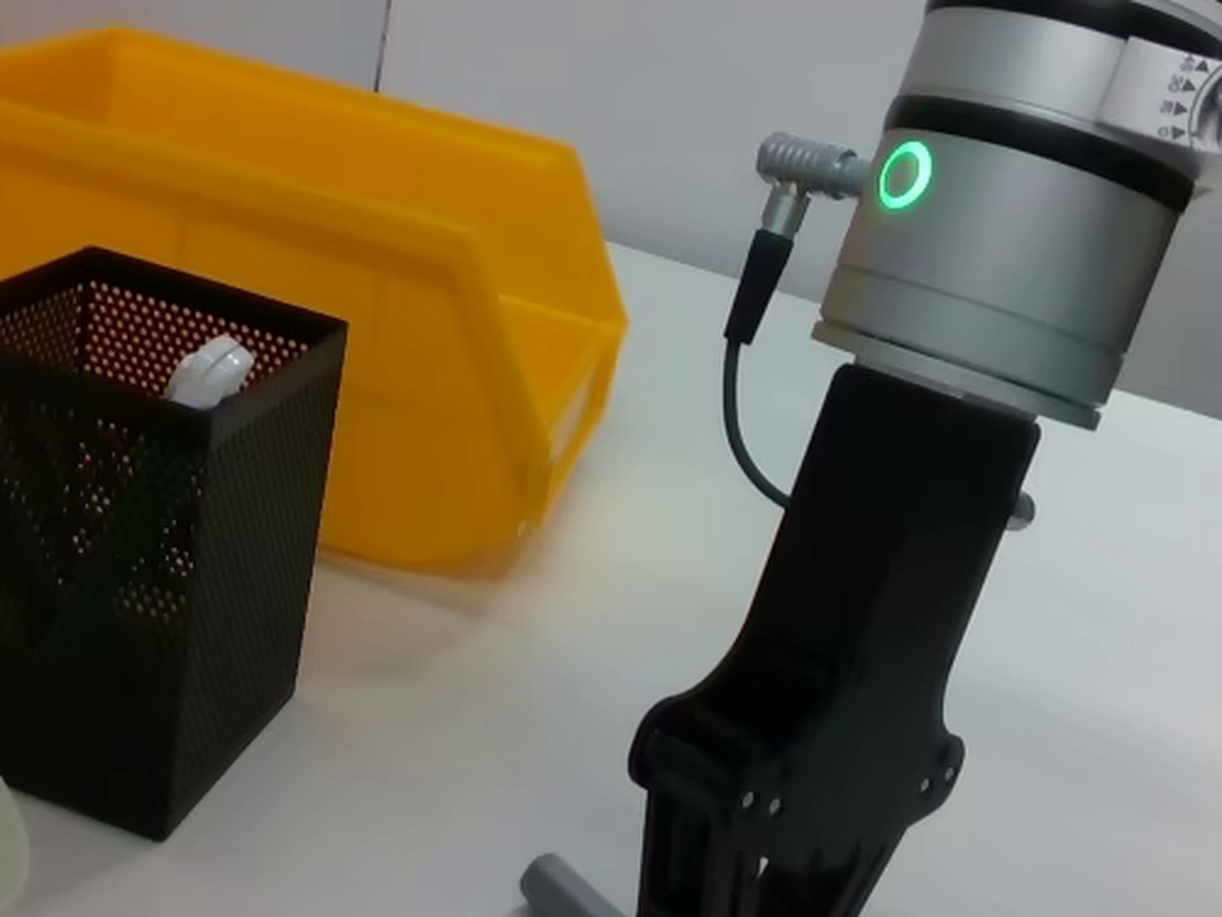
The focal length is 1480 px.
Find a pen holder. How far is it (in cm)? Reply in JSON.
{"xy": [113, 539], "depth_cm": 31.9}
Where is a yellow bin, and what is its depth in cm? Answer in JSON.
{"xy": [433, 228], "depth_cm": 41.7}
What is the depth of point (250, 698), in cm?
37.5
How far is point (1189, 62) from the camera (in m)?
0.237
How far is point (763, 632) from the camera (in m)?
0.269
